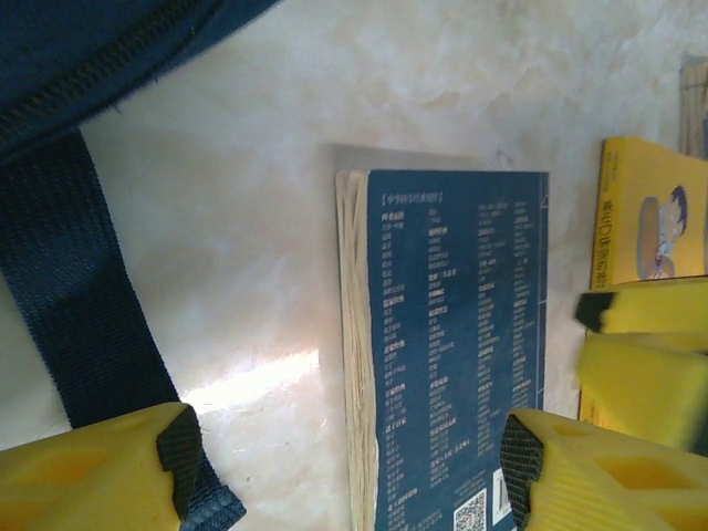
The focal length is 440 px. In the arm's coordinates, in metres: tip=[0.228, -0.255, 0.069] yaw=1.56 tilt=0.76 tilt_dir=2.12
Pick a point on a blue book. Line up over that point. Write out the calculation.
Blue book: pixel (444, 248)
Where the gripper would land: (239, 366)
Offset right in the picture ≈ 0.079 m
Offset up in the picture ≈ 0.037 m
Picture right, in the arm's axes = (cos(yaw), sin(yaw)) = (cos(1.56), sin(1.56)) = (0.011, 1.000)
Picture up, in the arm's axes = (-sin(yaw), cos(yaw)) = (-1.000, 0.011)
Move = offset right · picture right + offset up · picture up = 0.079 · (0.011, 1.000) + 0.037 · (-1.000, 0.011) = (-0.036, 0.079) m
Target = tip + move = (0.228, -0.255) + (-0.036, 0.079) = (0.192, -0.176) m
Length of the move = √((-0.036)² + 0.079²) = 0.087 m
Lined up before moving (within 0.02 m)? 0.087 ≥ 0.02, so no
